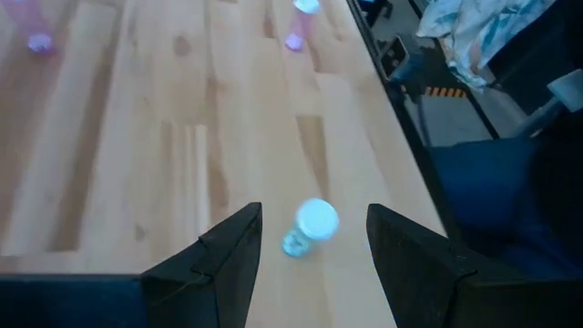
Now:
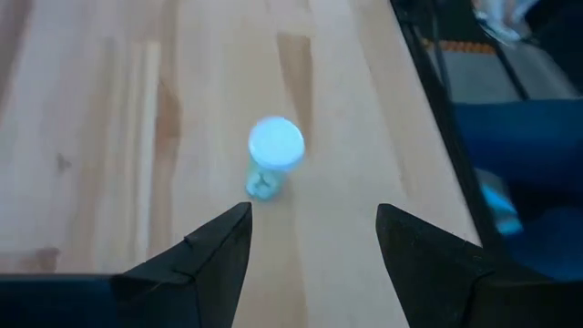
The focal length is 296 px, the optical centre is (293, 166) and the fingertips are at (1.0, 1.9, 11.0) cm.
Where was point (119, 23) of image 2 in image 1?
[173, 109]
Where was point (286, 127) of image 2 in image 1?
[325, 207]
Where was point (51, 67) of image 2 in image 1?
[125, 150]
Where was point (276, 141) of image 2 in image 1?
[319, 217]
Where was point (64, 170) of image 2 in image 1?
[142, 236]
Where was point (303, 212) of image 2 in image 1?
[329, 266]
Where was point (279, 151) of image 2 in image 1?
[321, 226]
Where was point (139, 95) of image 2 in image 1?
[194, 170]
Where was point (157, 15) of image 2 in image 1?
[202, 101]
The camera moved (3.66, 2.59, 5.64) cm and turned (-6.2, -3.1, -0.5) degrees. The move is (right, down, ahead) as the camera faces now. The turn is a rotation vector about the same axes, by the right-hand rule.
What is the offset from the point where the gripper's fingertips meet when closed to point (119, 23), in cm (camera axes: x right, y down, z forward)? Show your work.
Same point in image 1: (173, 109)
Lens distortion: small
Corrected for the turn = (173, 109) rotated by (6.2, 3.1, 0.5) degrees = (189, 75)
Parallax in x = 189 - 119 = 70 px
Pixels from centre = 189 - 293 = -104 px
Depth = (focal length · move right - pixels from centre · move ahead) / parallax = (296 · 3.66 - (-104) · 5.64) / 70 = (1083.36 - (-586.56)) / 70 = 1669.92 / 70 = 23.9 cm
Right of the camera ≈ -14.2 cm
Down from the camera ≈ -11.7 cm
From the fingertips = (right, down, depth) - fingertips = (-14.2, -11.7, 23.9) - (1.0, 1.9, 11.0) = (-15.2, -13.6, 12.9) cm
Is that point where the fingertips would close? no
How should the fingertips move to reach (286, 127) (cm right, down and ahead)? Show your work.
Same point in image 1: (325, 207)
Lens distortion: small
Corrected for the turn = (325, 207) rotated by (6.2, 3.1, 0.5) degrees = (341, 175)
Parallax in x = 341 - 286 = 55 px
Pixels from centre = 341 - 293 = 48 px
Depth = (focal length · move right - pixels from centre · move ahead) / parallax = (296 · 3.66 - 48 · 5.64) / 55 = (1083.36 - 270.72) / 55 = 812.64 / 55 = 14.8 cm
Right of the camera = (x - centre x) · depth / focal length = (286 - 293) · 14.8 / 296 = -0.4 cm
Down from the camera = (y - centre y) · depth / focal length = (127 - 166) · 14.8 / 296 = -2.0 cm
From the fingertips = (right, down, depth) - fingertips = (-0.4, -2.0, 14.8) - (1.0, 1.9, 11.0) = (-1.4, -3.9, 3.8) cm
Is that point where the fingertips would close? no
